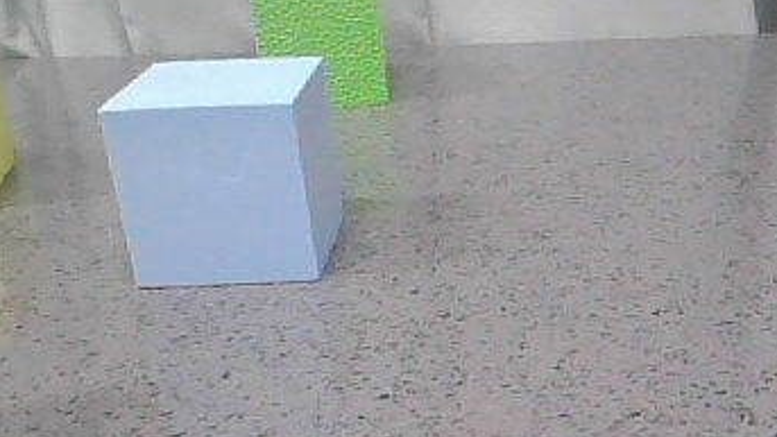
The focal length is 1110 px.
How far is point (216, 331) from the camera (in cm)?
34.0
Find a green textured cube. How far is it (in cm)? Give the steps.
Pixel: (316, 7)
Edge pixels: (256, 42), (382, 29)
Size in the image = sqrt((382 - 256)^2 + (42 - 29)^2) = 127 px
Real size: about 6.1 cm
Distance from the camera = focal length * real size / size in the image = 1110 * 6.1 / 127 = 53.3 cm
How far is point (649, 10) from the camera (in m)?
0.674
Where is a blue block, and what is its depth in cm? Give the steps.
Pixel: (218, 146)
Edge pixels: (114, 177), (338, 167)
Size in the image = sqrt((338 - 114)^2 + (177 - 167)^2) = 224 px
Real size: about 7.7 cm
Distance from the camera = focal length * real size / size in the image = 1110 * 7.7 / 224 = 38.2 cm
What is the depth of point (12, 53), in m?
0.690
